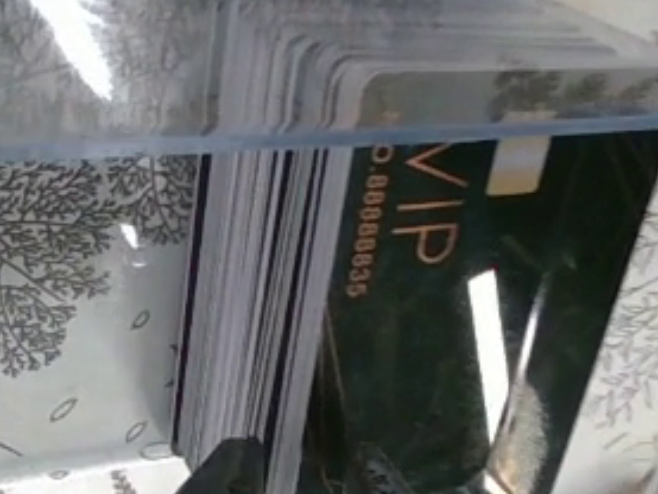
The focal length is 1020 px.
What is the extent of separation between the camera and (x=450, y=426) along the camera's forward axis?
0.522 ft

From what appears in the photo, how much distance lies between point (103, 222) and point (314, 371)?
0.149ft

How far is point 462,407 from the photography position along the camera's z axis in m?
0.158

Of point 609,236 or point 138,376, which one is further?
point 138,376

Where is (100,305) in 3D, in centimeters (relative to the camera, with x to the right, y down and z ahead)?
(-3.9, 1.0, 17.2)

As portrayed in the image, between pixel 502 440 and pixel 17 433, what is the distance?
0.274ft

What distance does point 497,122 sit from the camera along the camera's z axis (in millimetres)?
130

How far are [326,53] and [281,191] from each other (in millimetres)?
19

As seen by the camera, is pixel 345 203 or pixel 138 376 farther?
pixel 138 376

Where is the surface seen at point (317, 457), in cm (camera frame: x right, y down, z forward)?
(-0.2, 3.2, 15.3)

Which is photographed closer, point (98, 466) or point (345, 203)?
point (345, 203)

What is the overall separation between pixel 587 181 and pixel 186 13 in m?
0.062

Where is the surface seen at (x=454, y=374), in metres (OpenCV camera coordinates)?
(0.019, 0.019, 0.154)

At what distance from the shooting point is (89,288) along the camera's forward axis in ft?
0.556

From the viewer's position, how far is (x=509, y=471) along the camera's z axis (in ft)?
0.561

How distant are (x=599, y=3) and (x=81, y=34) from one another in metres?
0.097

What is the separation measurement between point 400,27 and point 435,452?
0.066 meters

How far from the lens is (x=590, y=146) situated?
14.2 centimetres

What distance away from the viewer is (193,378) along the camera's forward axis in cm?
18.1

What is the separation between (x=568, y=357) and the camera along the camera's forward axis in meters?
0.162

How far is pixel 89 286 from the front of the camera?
6.66 inches
